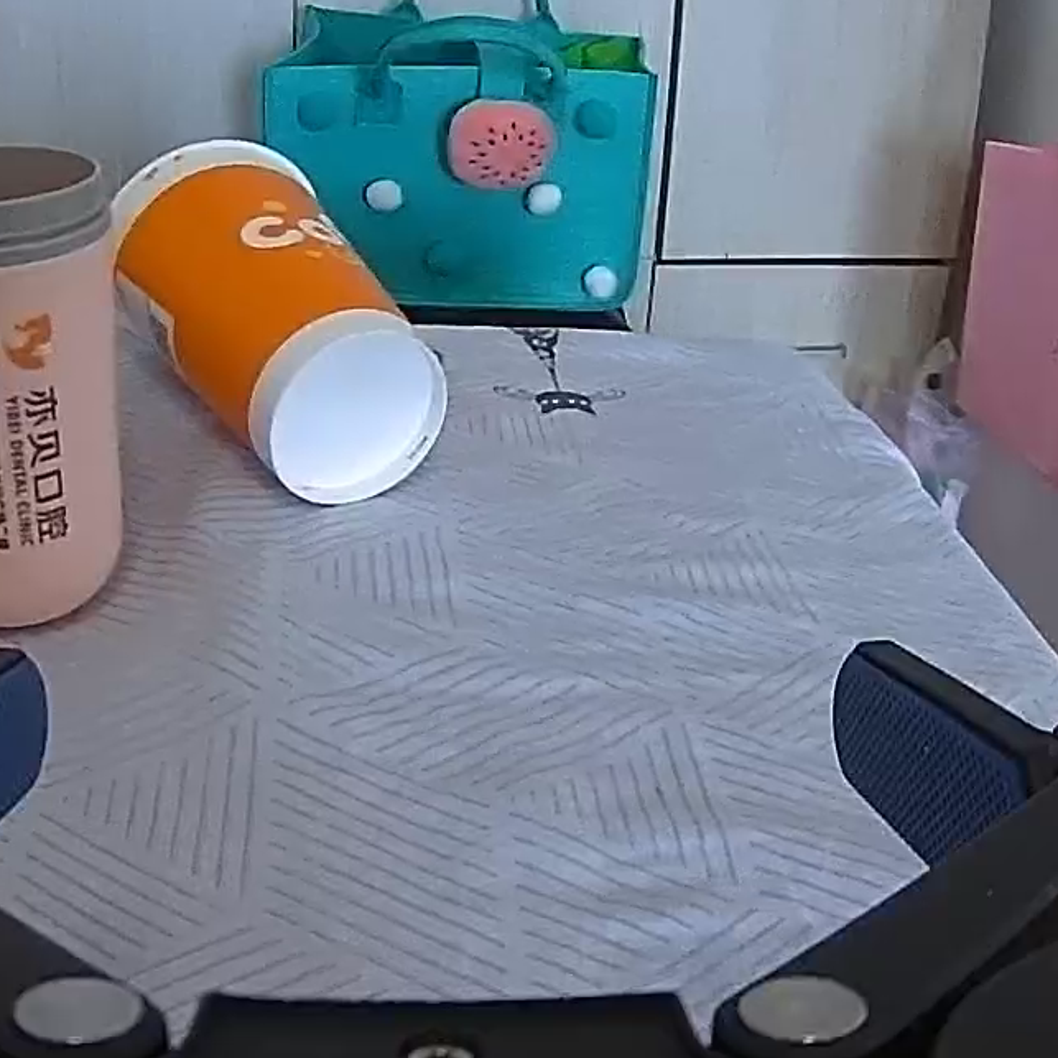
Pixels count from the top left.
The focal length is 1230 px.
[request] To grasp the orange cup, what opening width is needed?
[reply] 7 cm
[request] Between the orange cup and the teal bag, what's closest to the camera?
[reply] the orange cup
